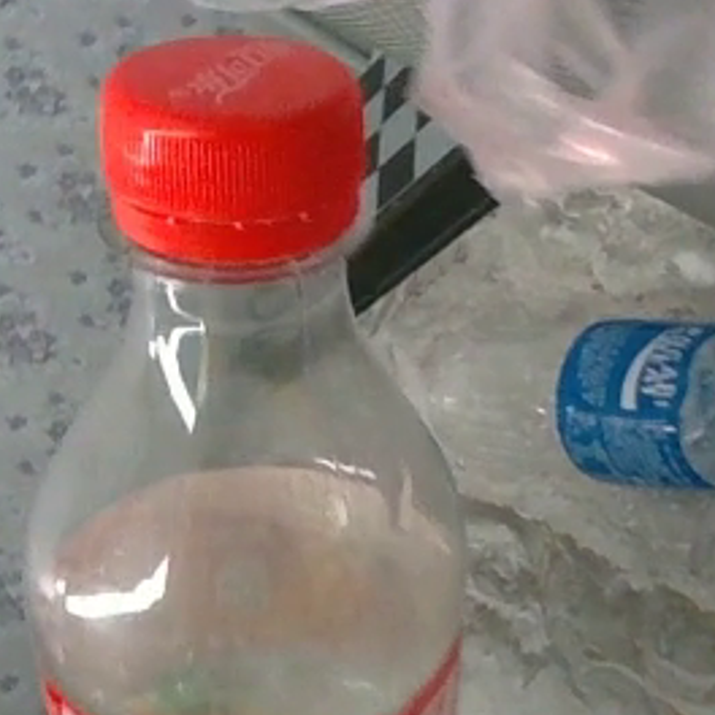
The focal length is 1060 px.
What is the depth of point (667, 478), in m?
0.392
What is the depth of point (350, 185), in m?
0.128
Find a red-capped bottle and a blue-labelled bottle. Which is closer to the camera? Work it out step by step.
Red-capped bottle: pixel (242, 564), depth ≈ 13.5 cm
Blue-labelled bottle: pixel (681, 407), depth ≈ 37.5 cm
Depths: 13.5 < 37.5
Closer to the camera: red-capped bottle
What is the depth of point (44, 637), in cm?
14.2
